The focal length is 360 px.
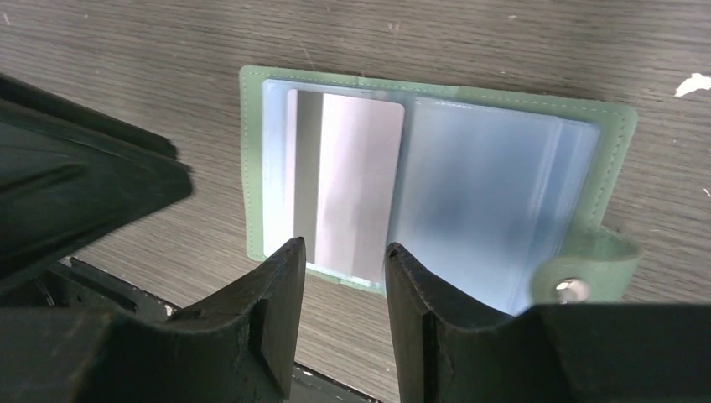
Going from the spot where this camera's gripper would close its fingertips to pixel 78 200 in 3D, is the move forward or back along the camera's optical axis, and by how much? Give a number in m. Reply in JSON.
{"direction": "back", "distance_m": 0.033}

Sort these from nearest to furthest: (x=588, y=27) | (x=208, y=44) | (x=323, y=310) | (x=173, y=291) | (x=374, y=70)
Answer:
(x=588, y=27) < (x=374, y=70) < (x=208, y=44) < (x=323, y=310) < (x=173, y=291)

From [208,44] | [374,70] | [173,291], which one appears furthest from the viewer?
[173,291]

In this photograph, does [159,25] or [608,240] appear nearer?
[608,240]

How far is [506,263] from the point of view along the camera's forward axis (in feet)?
0.52

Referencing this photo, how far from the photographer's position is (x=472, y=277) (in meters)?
0.16

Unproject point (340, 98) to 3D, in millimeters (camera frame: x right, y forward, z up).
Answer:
(-5, 159, 47)

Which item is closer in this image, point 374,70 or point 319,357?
point 374,70

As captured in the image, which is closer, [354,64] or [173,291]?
[354,64]

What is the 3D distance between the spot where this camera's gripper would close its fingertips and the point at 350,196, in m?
0.03

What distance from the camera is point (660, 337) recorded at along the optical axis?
0.108 feet

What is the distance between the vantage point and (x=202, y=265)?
0.769ft

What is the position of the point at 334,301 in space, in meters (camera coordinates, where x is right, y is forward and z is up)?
(-0.009, 0.203, -0.053)

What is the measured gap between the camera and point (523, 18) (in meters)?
0.13

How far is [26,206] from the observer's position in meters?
0.11

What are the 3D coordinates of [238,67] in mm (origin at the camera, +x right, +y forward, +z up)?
(-56, 181, 69)

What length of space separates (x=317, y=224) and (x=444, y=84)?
0.293ft

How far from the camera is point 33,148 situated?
10.5cm

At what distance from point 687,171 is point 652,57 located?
0.04m

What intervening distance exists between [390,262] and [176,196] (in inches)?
3.25

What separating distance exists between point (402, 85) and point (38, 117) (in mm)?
125

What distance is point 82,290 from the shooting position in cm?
28.2

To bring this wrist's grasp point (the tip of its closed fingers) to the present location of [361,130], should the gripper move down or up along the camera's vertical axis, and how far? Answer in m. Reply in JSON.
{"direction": "up", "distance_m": 0.051}

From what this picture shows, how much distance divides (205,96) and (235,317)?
0.513ft

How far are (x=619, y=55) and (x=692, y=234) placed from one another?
2.77 inches

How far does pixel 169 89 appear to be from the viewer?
0.20m

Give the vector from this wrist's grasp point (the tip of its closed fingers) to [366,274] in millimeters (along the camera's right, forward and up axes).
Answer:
(11, 35, -17)
